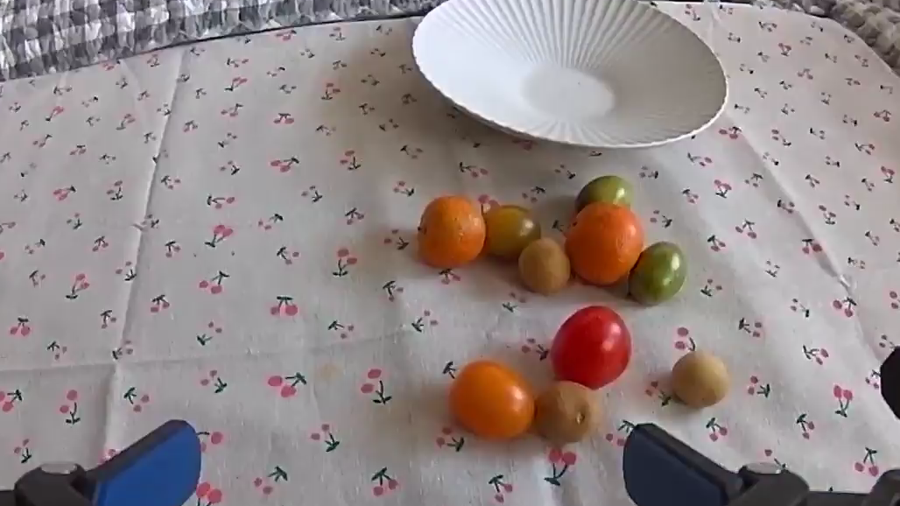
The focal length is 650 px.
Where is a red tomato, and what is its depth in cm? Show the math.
Pixel: (593, 343)
Edges: (582, 384), (603, 306)
Size in pixels = √((603 − 582)² + (384 − 306)²) = 81 px
Real size ≈ 3.5 cm
Depth = focal length × real size ÷ size in pixels = 650 × 3.5 ÷ 81 = 28.1 cm
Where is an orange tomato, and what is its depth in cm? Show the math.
Pixel: (490, 398)
Edges: (453, 381), (531, 421)
Size in pixels = √((531 − 453)² + (421 − 381)²) = 88 px
Real size ≈ 3.7 cm
Depth = focal length × real size ÷ size in pixels = 650 × 3.7 ÷ 88 = 27.3 cm
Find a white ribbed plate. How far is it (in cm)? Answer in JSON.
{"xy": [558, 63], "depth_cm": 45.8}
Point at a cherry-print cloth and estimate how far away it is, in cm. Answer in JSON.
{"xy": [189, 228], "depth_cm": 36.4}
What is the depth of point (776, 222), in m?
0.356
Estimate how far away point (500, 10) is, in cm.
46.6
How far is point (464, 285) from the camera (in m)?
0.331
